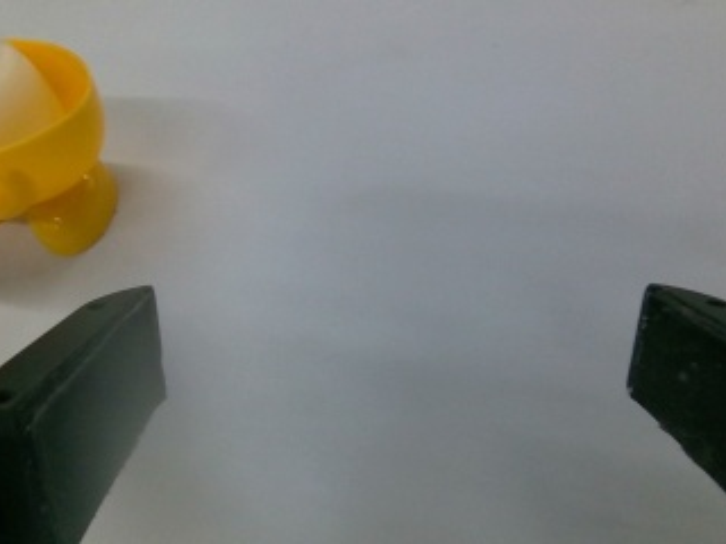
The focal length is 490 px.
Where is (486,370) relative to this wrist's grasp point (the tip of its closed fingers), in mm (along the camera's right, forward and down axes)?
(31, 34, 23)

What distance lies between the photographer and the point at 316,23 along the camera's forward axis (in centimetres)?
26.9

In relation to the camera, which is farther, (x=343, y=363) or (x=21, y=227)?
(x=21, y=227)

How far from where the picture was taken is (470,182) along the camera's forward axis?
189mm

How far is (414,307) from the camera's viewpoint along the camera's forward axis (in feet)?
0.53

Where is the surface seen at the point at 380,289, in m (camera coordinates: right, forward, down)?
(0.006, 0.167, 0.006)

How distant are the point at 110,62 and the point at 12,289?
156mm

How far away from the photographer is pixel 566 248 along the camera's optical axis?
0.17m

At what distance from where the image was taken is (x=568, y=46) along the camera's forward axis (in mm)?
228

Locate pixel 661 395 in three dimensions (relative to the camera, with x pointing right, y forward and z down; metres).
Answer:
(0.052, 0.088, 0.022)

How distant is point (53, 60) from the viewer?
0.614 ft

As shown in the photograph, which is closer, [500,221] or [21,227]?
[500,221]

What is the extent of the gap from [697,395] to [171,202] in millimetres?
189

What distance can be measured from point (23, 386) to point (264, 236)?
5.14 inches

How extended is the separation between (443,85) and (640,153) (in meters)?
0.09

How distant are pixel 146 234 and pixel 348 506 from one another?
0.431 ft

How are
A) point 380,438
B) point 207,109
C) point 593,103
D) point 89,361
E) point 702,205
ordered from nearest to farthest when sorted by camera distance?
point 89,361, point 380,438, point 702,205, point 593,103, point 207,109

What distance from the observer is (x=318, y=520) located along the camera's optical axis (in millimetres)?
129

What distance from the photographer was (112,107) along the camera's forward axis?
9.88 inches

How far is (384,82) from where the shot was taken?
0.758ft

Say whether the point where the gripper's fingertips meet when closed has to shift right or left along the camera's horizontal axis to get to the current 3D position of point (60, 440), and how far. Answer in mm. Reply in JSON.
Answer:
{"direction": "left", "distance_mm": 44}

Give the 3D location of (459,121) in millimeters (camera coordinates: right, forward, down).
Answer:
(41, 209, -64)

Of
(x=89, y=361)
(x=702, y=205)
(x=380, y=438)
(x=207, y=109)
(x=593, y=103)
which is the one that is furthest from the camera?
(x=207, y=109)

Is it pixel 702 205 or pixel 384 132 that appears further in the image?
pixel 384 132

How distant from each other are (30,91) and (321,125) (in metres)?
0.11

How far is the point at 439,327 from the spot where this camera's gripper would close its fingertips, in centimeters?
4.8

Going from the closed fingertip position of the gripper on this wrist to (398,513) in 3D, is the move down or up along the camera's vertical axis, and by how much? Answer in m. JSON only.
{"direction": "down", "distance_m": 0.056}
